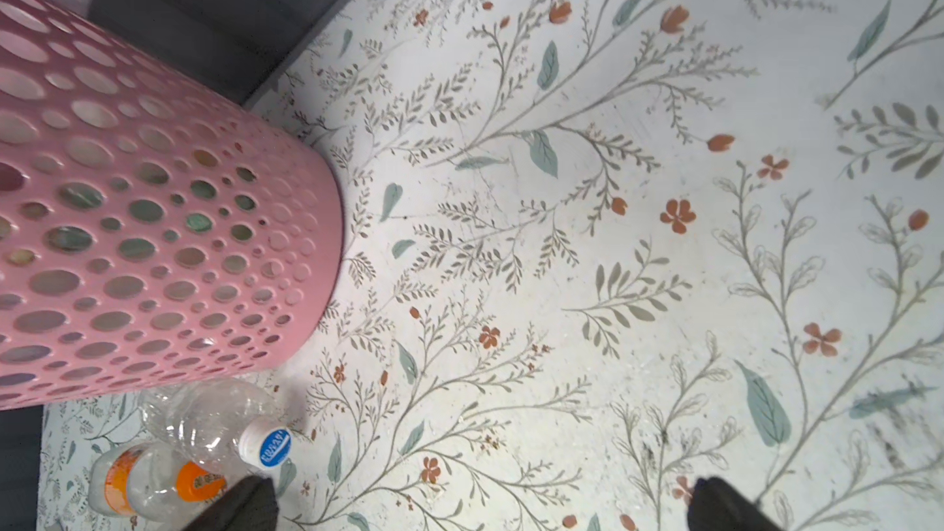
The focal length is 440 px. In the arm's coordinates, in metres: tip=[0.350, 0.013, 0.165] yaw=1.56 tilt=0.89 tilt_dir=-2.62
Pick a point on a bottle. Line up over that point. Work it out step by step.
Bottle: at (147, 481)
Going straight down, the gripper lands at: (641, 429)
Gap right in the picture: about -0.395 m
Gap up in the picture: about -0.052 m
Picture right, in the arm's axes = (cos(yaw), sin(yaw)) = (cos(1.56), sin(1.56)) = (0.011, 1.000)
Picture up, in the arm's axes = (-sin(yaw), cos(yaw)) = (-1.000, 0.011)
Move = gap right * picture right + gap up * picture up = -0.395 * (0.011, 1.000) + (-0.052) * (-1.000, 0.011) = (0.048, -0.396) m
Goal = tip + move = (0.350, 0.013) + (0.048, -0.396) = (0.398, -0.383) m
Length of the move = sqrt(0.048^2 + (-0.396)^2) = 0.399 m
Lined up already (within 0.02 m)? 0.399 >= 0.02, so no
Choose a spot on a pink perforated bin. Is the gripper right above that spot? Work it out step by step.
Pink perforated bin: at (116, 247)
Going straight down, the gripper lands at: (641, 429)
Gap right in the picture: about -0.215 m
Gap up in the picture: about 0.086 m
Picture right, in the arm's axes = (cos(yaw), sin(yaw)) = (cos(1.56), sin(1.56)) = (0.011, 1.000)
Picture up, in the arm's axes = (-sin(yaw), cos(yaw)) = (-1.000, 0.011)
Move = gap right * picture right + gap up * picture up = -0.215 * (0.011, 1.000) + 0.086 * (-1.000, 0.011) = (-0.088, -0.214) m
Goal = tip + move = (0.350, 0.013) + (-0.088, -0.214) = (0.262, -0.201) m
Length of the move = sqrt((-0.088)^2 + (-0.214)^2) = 0.231 m
Lined up (within 0.02 m)? 0.231 >= 0.02, so no
